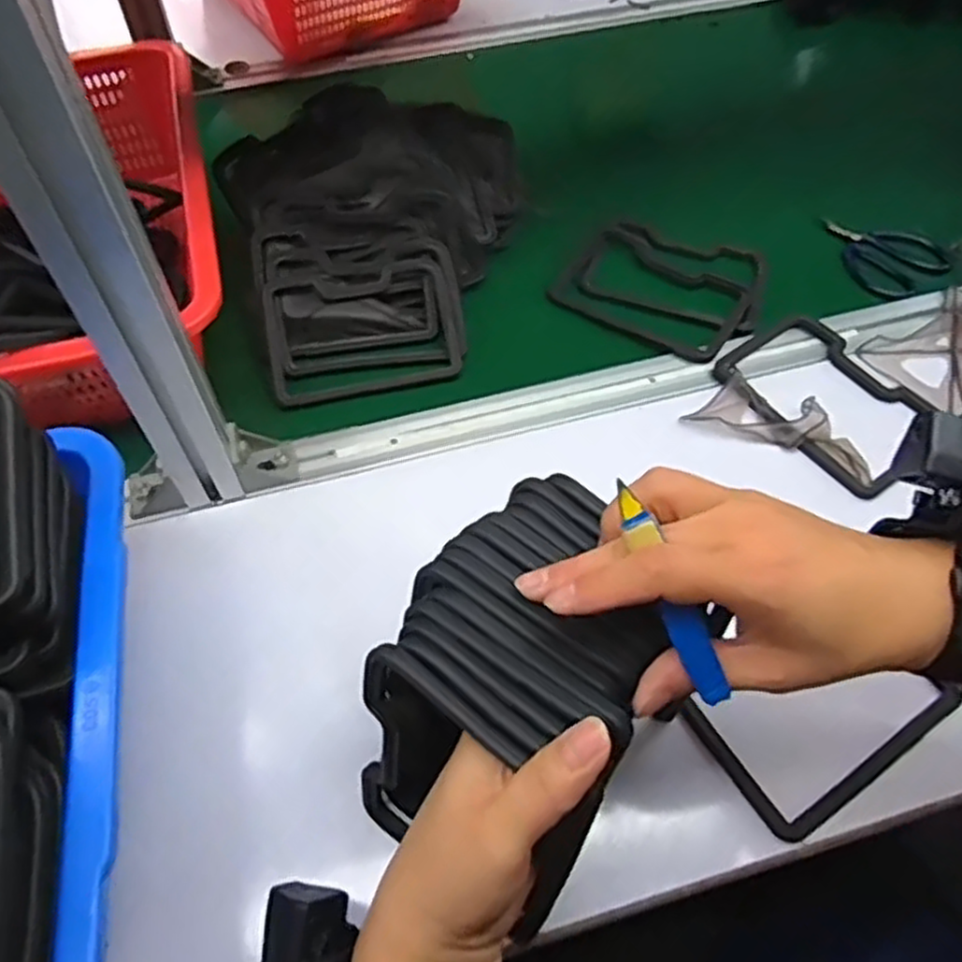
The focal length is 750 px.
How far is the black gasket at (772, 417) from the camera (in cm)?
56.3
